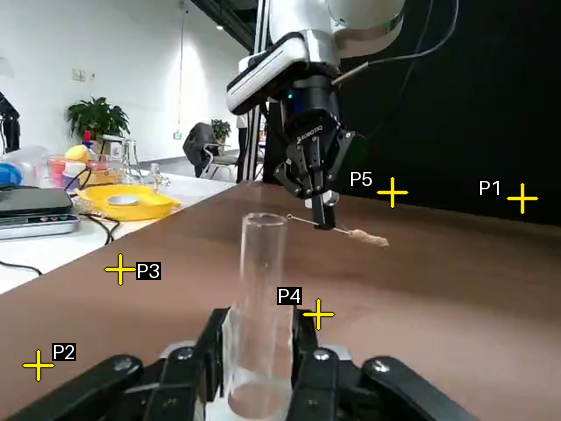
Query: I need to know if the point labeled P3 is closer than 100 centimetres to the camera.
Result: yes
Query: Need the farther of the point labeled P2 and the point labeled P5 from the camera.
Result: point labeled P5
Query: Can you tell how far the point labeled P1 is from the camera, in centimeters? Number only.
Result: 112.3
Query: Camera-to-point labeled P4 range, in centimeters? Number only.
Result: 41.3
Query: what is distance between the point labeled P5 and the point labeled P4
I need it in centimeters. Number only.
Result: 90.1
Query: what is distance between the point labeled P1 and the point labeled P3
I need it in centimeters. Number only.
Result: 122.3
